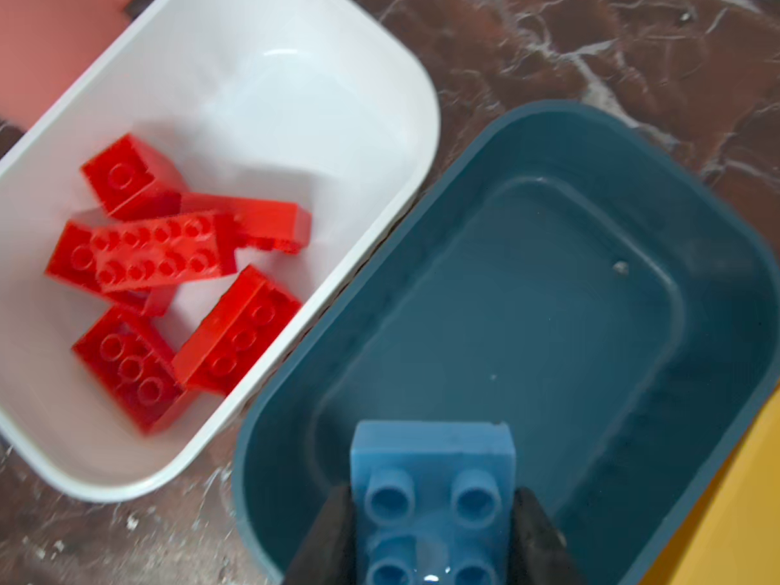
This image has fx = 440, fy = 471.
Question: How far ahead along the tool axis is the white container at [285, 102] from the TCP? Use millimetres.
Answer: 228

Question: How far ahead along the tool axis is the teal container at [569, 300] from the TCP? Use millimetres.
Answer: 153

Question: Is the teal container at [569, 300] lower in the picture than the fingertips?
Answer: no

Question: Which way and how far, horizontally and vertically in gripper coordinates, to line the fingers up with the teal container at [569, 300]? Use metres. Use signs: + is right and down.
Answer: (0.085, 0.048)

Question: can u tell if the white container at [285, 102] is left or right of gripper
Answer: left

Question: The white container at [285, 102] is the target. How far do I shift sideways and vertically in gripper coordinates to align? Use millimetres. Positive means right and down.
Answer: (-86, -45)

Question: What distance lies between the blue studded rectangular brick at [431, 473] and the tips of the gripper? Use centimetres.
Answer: 1.7

